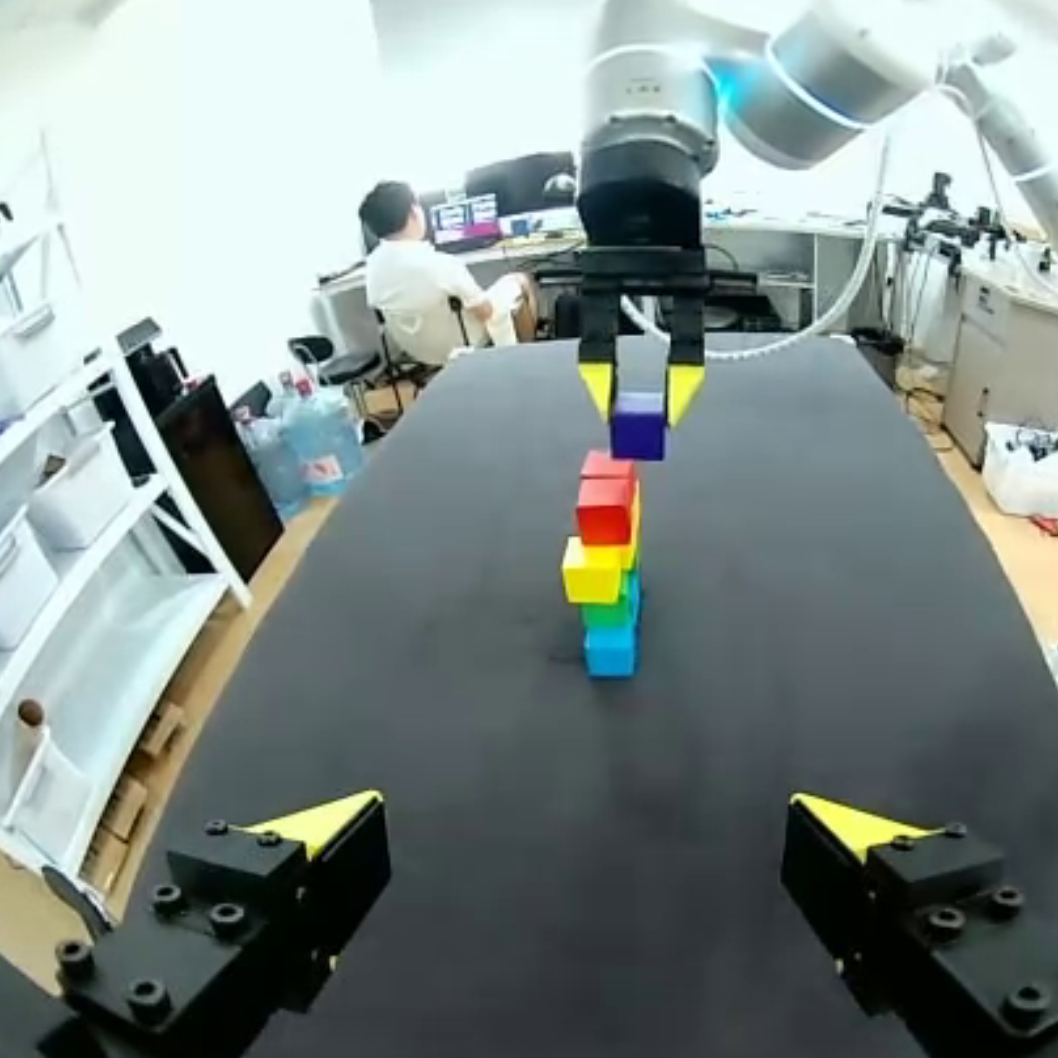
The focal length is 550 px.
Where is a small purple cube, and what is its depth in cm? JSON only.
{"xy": [642, 412], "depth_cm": 29.5}
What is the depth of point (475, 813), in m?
0.314
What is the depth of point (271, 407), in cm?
200.3
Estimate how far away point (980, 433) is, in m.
1.677
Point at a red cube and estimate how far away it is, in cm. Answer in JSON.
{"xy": [606, 498], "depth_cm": 32.6}
